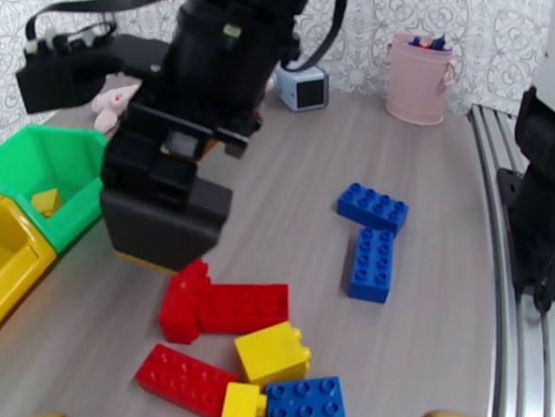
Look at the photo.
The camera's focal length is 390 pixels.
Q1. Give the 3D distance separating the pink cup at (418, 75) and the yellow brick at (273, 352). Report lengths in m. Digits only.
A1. 0.418

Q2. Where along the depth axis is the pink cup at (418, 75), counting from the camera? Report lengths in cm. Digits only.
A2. 43.6

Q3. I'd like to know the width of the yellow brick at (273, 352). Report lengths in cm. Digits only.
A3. 4.3

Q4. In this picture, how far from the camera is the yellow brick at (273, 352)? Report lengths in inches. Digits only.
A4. 9.5

